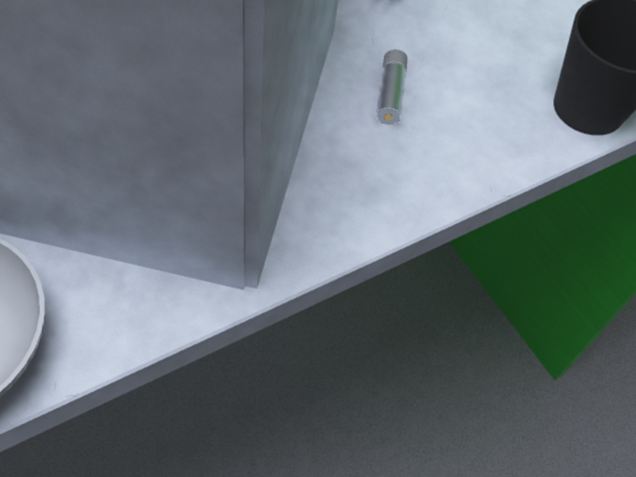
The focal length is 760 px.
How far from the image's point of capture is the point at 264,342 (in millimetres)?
1407

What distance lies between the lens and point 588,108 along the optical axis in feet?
2.045

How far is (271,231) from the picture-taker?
554mm

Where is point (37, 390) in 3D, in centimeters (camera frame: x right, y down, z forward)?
(-18.4, 10.0, 49.0)

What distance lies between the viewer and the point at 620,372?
1433 mm

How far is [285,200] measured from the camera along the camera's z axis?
1.933 feet

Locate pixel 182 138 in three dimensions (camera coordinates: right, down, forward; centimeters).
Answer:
(-7.5, -5.5, 41.4)

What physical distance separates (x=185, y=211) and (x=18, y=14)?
0.517ft

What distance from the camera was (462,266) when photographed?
1534 mm

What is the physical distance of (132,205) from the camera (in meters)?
0.481

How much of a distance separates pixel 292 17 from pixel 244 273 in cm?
18.4

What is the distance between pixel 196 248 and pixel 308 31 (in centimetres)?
16.4

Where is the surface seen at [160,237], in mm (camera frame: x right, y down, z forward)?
(-106, 0, 507)

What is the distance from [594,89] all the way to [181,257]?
34.9 centimetres

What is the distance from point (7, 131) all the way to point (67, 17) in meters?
0.116

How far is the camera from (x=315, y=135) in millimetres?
627

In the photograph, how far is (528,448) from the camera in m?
1.339
